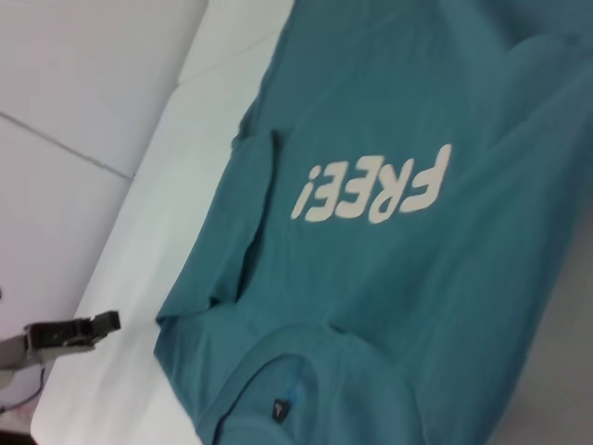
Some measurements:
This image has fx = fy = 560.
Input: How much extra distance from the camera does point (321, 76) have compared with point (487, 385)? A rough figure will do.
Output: It's 30 centimeters farther away.
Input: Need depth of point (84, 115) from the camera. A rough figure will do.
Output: It's 96 centimeters away.
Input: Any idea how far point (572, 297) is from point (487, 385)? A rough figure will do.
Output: Around 6 centimeters.
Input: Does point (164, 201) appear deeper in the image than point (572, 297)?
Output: Yep.
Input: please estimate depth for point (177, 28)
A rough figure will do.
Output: 105 centimeters or so.
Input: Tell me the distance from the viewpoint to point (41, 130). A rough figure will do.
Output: Depth: 92 centimeters.
